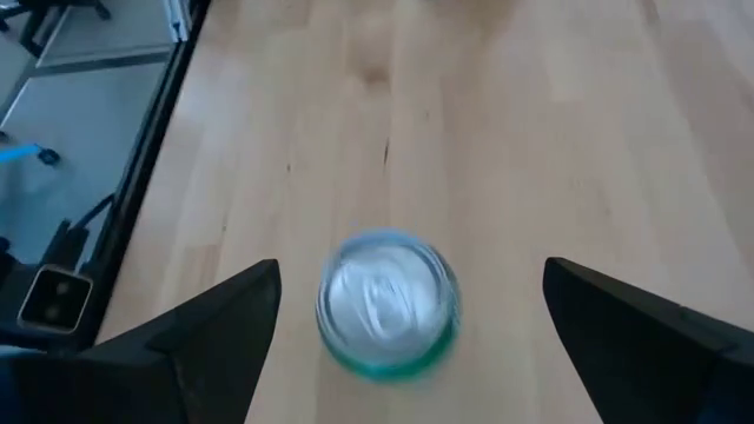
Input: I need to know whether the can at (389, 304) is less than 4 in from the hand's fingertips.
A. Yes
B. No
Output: A.
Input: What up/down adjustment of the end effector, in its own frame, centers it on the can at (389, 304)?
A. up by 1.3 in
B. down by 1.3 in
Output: B.
